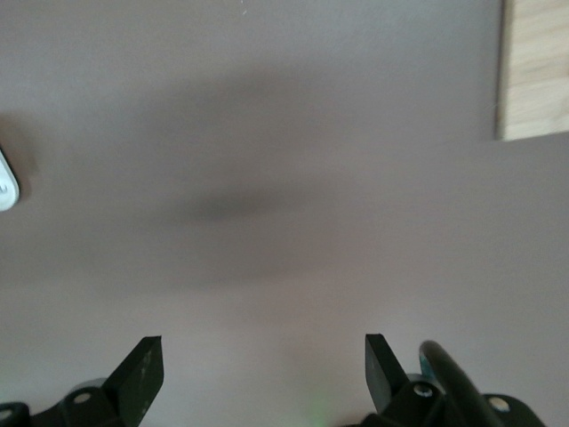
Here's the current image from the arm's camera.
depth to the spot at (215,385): 0.572 metres
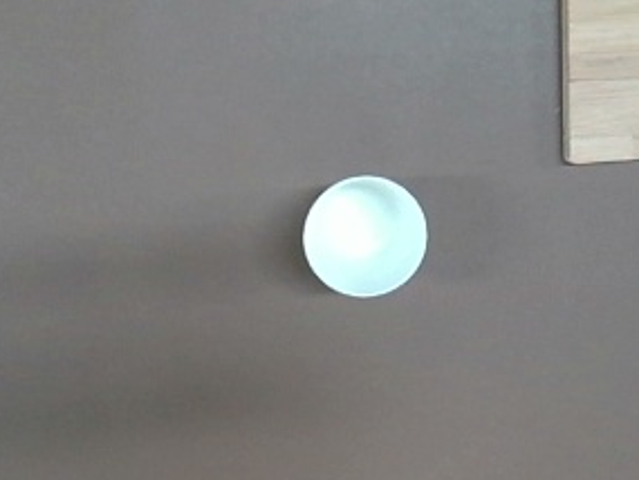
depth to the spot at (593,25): 0.594 metres
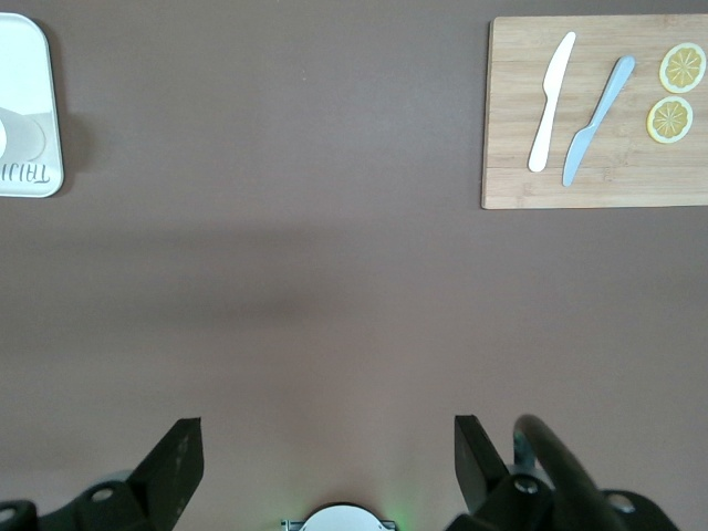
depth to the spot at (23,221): 0.582 metres
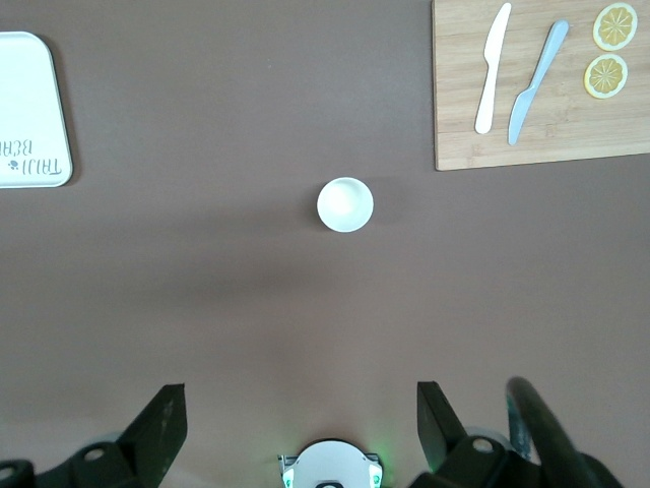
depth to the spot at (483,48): 0.555 metres
